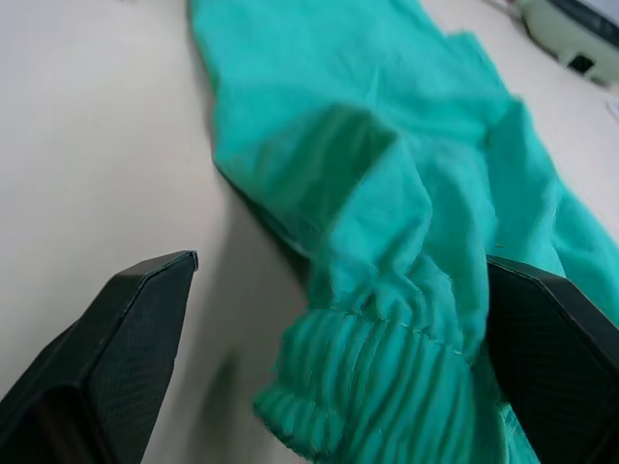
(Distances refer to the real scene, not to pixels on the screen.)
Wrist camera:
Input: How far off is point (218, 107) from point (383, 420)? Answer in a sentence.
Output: The real-world distance between point (383, 420) and point (218, 107) is approximately 15.0 centimeters.
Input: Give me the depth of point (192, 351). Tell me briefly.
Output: The picture puts point (192, 351) at a depth of 12.0 centimeters.
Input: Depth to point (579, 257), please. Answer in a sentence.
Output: From where the picture was taken, point (579, 257) is about 18.2 centimeters away.
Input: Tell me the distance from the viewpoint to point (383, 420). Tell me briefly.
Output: Point (383, 420) is at a depth of 6.4 centimeters.
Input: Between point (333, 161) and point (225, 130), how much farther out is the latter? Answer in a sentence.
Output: Taking point (333, 161) as the reference, point (225, 130) is farther away by 4.2 centimeters.
